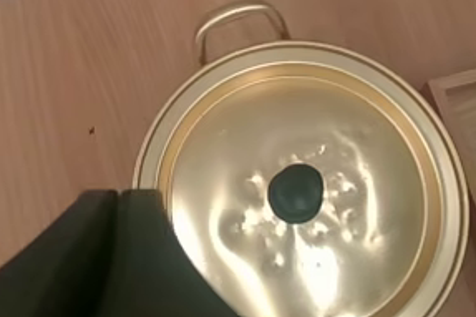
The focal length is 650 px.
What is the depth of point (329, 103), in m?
0.35
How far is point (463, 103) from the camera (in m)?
0.41
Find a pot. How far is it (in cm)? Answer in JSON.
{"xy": [309, 201], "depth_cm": 30.6}
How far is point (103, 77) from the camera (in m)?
0.44
